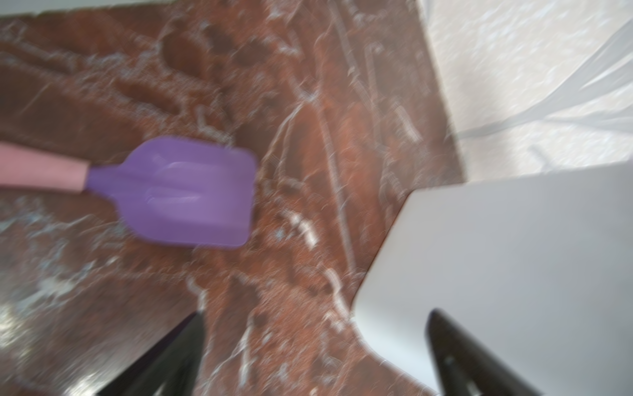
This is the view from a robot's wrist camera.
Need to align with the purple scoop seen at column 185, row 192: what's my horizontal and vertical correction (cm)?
Move 9.5 centimeters to the left and 1.6 centimeters up to align with the purple scoop seen at column 185, row 192.
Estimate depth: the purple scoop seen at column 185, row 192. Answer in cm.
Its depth is about 16.6 centimeters.
